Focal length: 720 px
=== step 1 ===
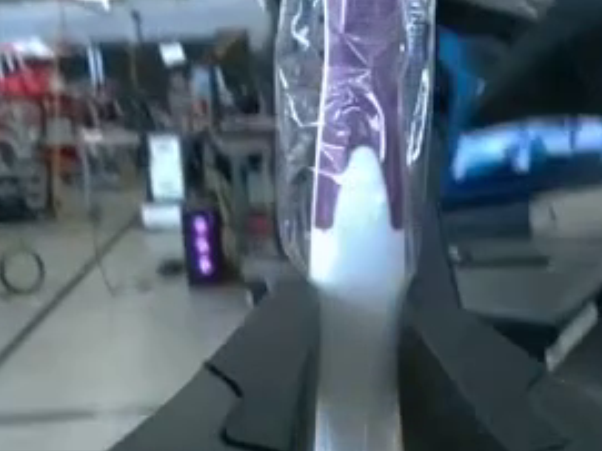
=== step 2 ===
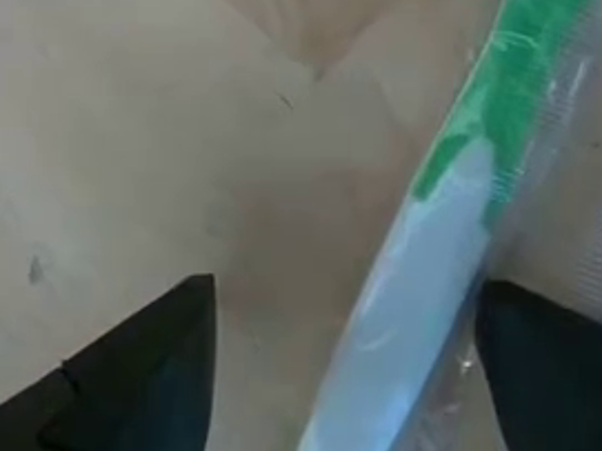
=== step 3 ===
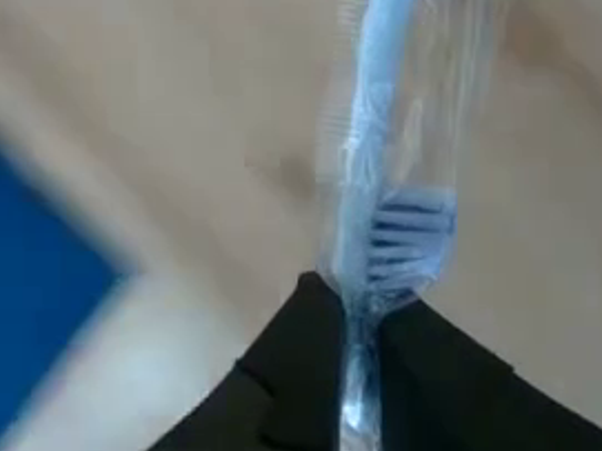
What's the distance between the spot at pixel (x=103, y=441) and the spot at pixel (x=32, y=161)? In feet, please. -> ~0.3 feet
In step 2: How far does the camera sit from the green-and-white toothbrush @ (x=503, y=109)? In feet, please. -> ~0.3 feet
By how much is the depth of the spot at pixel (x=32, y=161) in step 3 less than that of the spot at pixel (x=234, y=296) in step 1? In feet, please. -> 12.7 feet
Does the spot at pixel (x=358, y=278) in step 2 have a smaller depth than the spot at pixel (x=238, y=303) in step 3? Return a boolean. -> true
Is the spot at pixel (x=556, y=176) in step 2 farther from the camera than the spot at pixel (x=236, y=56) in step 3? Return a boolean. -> false
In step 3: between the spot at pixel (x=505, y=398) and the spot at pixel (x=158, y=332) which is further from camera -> the spot at pixel (x=158, y=332)
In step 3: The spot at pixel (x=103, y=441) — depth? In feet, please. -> ~0.8 feet
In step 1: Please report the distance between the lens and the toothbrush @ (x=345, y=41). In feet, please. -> ~0.3 feet
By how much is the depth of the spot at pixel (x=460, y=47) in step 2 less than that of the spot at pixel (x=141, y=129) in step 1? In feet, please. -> 16.9 feet
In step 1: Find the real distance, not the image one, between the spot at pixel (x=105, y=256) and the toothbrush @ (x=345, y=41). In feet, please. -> ~16.4 feet
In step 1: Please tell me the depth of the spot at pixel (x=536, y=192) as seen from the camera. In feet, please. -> ~3.2 feet
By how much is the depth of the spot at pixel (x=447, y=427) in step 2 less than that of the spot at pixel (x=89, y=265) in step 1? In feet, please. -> 15.1 feet
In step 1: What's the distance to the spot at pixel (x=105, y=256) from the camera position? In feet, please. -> ~16.2 feet
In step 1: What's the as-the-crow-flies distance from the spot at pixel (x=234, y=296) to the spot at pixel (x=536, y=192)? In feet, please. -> ~10.5 feet
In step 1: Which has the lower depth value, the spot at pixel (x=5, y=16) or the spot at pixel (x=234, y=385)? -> the spot at pixel (x=234, y=385)
